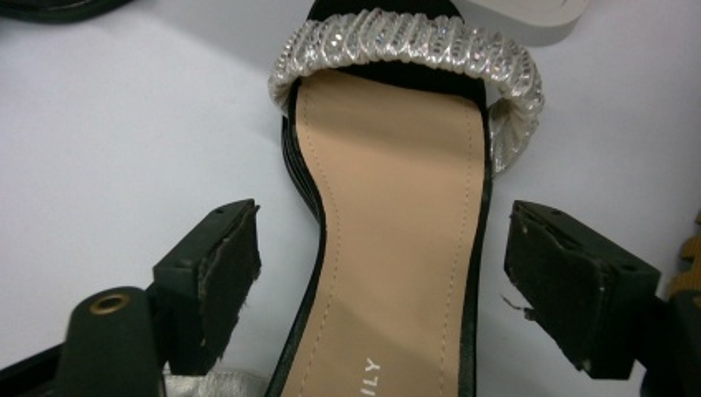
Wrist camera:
The camera is separated from the silver strap at [409, 45] by 4.4 inches.
Between the point at [678, 134] and the point at [227, 353], the one more in the foreground is the point at [227, 353].
The additional distance from the camera to the point at [399, 374], beyond the point at [584, 313], is 0.9 inches.
The estimated depth of the point at [561, 323] from the camera is 2.9 inches.
The range from the camera to the point at [639, 182] is 5.7 inches.
